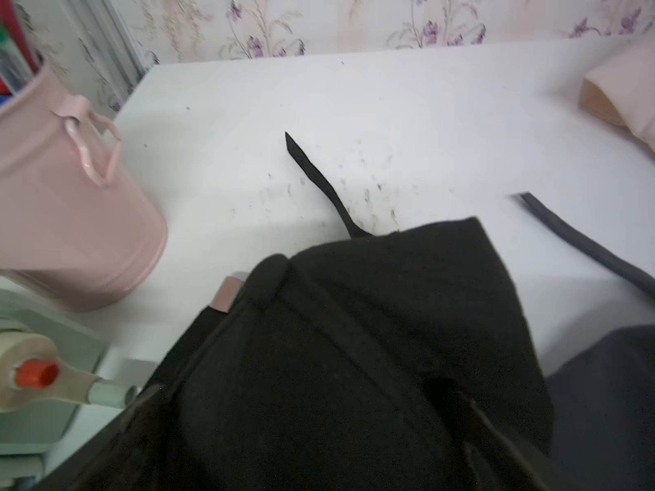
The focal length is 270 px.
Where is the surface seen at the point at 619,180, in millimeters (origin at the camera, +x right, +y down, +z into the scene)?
(215, -45, 222)

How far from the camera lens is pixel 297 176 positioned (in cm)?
23.6

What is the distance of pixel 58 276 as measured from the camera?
0.143 metres

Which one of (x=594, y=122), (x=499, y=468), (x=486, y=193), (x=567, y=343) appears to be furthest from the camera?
(x=594, y=122)

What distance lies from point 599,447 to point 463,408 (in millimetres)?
88

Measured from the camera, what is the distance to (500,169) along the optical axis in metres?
0.233

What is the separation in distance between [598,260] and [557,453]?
118 millimetres

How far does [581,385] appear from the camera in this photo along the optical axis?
0.450ft

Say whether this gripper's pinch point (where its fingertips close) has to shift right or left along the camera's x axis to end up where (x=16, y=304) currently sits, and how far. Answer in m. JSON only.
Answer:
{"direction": "left", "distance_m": 0.128}

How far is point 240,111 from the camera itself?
29.7 cm

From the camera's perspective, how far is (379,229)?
204 mm

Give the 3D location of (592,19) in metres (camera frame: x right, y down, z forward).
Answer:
(0.332, -0.268, 0.373)

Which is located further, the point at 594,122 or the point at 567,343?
the point at 594,122

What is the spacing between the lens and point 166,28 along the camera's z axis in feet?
1.169

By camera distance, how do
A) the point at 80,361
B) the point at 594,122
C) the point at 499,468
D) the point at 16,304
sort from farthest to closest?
the point at 594,122
the point at 80,361
the point at 16,304
the point at 499,468

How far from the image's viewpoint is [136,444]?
0.066 m

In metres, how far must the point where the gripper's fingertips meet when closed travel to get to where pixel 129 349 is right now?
0.130

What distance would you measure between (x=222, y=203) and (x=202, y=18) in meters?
0.294

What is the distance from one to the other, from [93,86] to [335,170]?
14.34 inches

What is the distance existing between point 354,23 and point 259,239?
12.83 inches

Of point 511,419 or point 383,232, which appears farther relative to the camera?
point 383,232

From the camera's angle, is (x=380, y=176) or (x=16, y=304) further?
(x=380, y=176)

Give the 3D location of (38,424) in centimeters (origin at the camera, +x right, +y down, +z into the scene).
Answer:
(-13.3, 7.7, 11.7)

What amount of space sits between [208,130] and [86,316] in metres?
0.195

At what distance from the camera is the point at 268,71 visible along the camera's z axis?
13.52 inches

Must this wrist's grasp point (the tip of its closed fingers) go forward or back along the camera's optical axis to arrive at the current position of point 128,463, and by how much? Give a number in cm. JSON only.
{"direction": "back", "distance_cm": 3.0}

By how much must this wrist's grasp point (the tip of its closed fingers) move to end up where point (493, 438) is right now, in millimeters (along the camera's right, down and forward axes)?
(50, -3, -21)
